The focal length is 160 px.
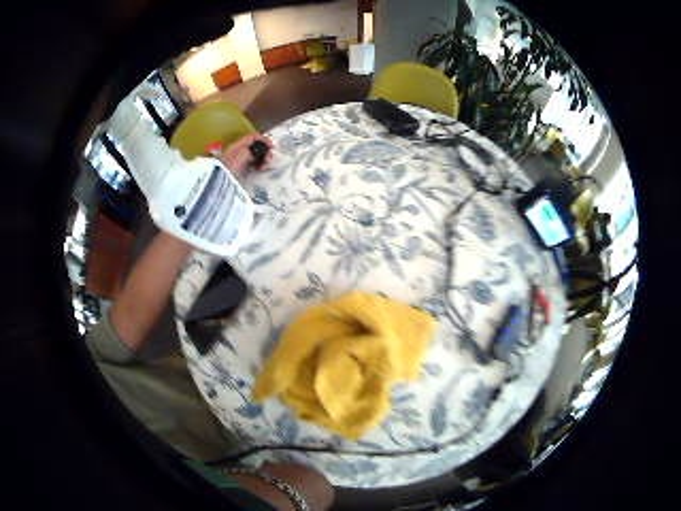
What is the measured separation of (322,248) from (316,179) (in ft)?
0.371

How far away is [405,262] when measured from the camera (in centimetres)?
20.0

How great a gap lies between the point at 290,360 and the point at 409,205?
24.8cm

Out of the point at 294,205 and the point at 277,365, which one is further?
the point at 294,205

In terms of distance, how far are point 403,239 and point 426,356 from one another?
0.155 meters

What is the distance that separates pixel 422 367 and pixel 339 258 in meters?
0.174

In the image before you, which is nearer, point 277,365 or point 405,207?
point 277,365

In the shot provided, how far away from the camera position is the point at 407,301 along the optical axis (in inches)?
7.27

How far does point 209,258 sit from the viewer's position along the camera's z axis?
21.0 centimetres

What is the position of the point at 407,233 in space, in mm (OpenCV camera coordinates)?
(85, -18, 212)

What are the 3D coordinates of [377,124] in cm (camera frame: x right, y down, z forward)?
(6.9, -26.0, 28.7)

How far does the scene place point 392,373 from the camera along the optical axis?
4.63 inches

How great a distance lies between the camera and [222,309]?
178 millimetres

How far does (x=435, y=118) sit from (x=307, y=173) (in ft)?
1.206

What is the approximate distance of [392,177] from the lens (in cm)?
24.1

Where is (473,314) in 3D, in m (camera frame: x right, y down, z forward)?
(0.181, 0.096, 0.177)

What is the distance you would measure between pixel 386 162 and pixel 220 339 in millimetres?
382

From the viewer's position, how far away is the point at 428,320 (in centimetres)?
16.0

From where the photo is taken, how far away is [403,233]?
0.697 feet

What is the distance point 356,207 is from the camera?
0.225 metres

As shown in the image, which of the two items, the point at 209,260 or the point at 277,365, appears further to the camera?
the point at 209,260
